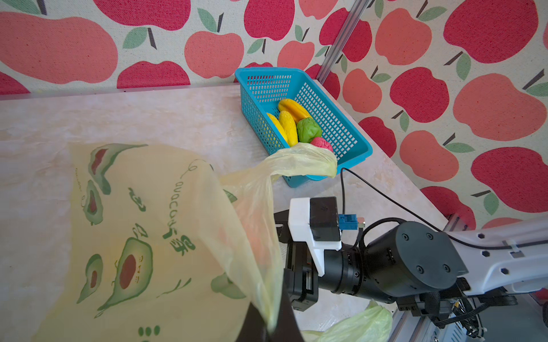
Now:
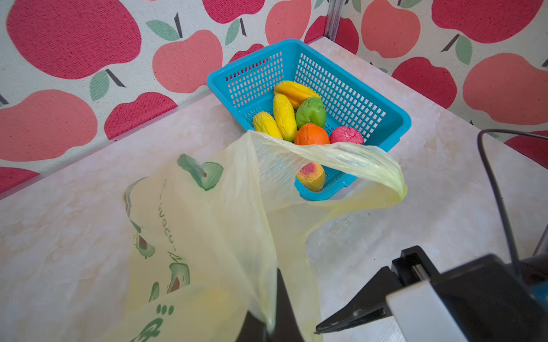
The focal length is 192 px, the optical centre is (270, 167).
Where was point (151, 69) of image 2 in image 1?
[184, 45]
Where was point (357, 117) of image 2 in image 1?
[336, 140]
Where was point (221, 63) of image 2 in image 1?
[238, 65]
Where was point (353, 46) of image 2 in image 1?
[335, 94]
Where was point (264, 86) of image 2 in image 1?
[271, 96]
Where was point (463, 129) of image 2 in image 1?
[397, 173]
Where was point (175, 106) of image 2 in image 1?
[188, 84]
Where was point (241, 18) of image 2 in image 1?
[265, 39]
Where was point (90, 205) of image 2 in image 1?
[95, 138]
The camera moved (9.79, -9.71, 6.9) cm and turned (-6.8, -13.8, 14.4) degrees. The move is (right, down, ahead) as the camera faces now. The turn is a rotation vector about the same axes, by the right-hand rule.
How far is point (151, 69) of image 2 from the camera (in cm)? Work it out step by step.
In image 1: (184, 45)
Lens distortion: small, but non-square pixels can throw off triangulation
Depth by eye ≈ 45.2 cm
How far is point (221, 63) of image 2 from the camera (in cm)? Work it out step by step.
In image 1: (238, 65)
Lens distortion: small, but non-square pixels can throw off triangulation
Depth by eye ≈ 54.8 cm
